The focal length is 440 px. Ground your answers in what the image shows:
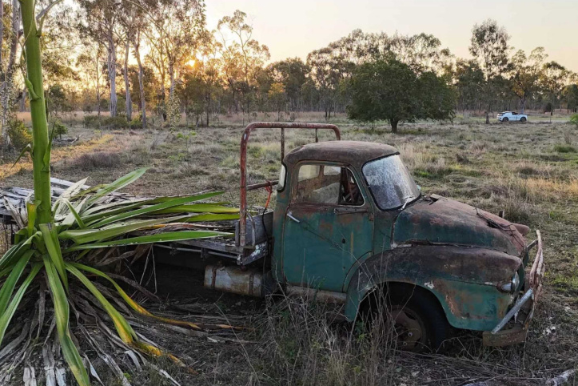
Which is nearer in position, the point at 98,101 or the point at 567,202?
the point at 567,202

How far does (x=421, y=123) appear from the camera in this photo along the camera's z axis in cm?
4591

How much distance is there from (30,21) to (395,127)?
101ft

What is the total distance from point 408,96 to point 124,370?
31707mm

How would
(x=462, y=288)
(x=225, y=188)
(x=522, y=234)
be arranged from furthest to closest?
(x=225, y=188) > (x=522, y=234) > (x=462, y=288)

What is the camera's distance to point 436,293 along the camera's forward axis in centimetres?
366

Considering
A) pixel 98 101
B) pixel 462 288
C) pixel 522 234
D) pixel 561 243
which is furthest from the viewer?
pixel 98 101

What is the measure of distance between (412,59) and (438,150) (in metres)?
34.6

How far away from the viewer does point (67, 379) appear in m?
3.40

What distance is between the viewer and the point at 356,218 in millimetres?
4033

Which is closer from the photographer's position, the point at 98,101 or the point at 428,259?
the point at 428,259

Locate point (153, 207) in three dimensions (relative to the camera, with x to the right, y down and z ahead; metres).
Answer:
(-1.49, 0.16, 4.83)

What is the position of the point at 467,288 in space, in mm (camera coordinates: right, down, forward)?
(1458, 782, 3600)

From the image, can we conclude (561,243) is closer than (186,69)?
Yes

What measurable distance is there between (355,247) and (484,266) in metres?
1.09

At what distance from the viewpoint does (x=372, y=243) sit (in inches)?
157

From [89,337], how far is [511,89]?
205 ft

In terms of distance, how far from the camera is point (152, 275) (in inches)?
202

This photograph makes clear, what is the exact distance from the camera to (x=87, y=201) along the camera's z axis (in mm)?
5291

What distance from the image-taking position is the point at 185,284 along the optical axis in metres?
5.05

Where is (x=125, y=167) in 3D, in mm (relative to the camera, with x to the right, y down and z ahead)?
(-5856, -900, 15695)

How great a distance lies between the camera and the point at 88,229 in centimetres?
442

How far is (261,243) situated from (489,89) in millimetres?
53265
